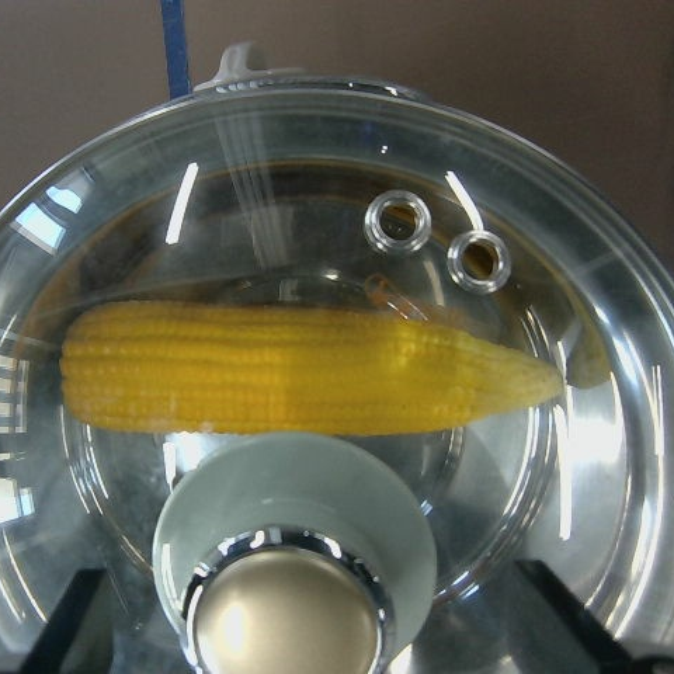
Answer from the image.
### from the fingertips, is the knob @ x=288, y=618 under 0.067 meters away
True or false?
True.

